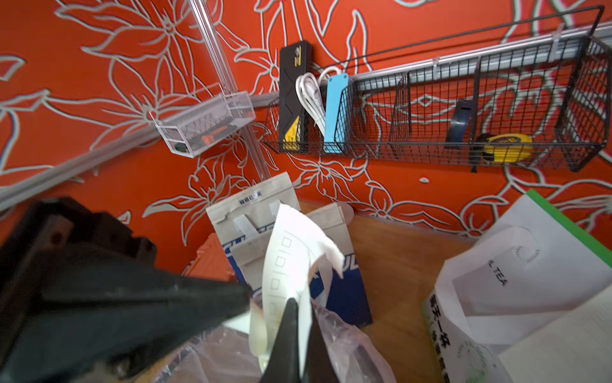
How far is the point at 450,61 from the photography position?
37.4cm

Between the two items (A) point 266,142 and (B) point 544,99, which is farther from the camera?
(A) point 266,142

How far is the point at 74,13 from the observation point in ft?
1.598

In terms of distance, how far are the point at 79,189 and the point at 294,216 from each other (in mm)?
683

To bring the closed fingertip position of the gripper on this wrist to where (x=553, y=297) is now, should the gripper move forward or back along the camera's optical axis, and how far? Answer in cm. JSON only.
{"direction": "forward", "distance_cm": 11.9}

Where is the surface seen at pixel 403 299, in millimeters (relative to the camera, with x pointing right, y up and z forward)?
(227, -228, 466)

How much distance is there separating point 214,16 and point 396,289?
889mm

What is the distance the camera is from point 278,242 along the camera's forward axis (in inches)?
4.31

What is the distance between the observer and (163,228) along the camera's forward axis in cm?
68.4

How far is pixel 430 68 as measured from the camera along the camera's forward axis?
39.4 cm

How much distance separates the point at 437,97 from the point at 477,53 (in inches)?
3.72

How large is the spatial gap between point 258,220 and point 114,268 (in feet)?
1.309

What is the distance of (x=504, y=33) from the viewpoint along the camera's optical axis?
34.0cm

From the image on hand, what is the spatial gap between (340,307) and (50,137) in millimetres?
718

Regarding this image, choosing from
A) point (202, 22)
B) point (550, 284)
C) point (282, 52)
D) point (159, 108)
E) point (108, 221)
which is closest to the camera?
point (108, 221)

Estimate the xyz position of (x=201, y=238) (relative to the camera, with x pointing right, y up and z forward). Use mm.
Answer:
(-360, -177, 787)

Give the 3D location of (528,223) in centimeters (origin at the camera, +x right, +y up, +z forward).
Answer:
(26.9, -4.1, 25.1)

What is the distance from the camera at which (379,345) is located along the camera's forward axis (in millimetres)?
412

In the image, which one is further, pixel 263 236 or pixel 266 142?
pixel 266 142

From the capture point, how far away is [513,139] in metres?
0.316

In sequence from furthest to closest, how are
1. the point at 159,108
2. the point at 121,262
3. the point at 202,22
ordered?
1. the point at 202,22
2. the point at 159,108
3. the point at 121,262

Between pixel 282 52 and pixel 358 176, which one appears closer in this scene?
pixel 282 52

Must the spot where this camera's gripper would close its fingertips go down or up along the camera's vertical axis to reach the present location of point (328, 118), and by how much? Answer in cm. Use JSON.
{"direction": "up", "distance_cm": 19.5}

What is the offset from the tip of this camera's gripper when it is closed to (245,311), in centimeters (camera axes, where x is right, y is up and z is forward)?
(-2.8, -0.8, 1.2)

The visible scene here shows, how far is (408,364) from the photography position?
0.378m

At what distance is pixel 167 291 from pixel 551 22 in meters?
0.542

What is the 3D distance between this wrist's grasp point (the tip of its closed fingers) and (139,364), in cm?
9.0
